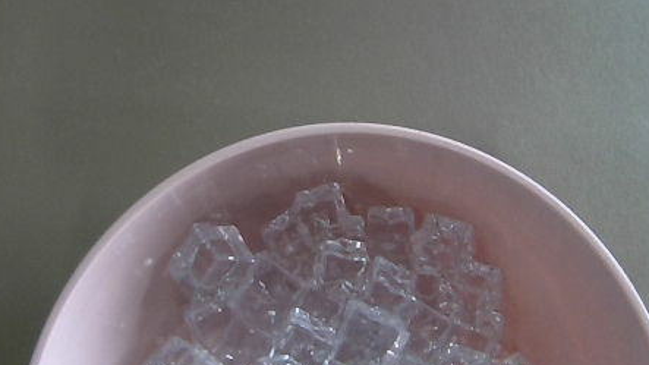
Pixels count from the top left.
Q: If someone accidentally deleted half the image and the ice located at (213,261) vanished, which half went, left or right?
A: left
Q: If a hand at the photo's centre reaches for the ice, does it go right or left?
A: left
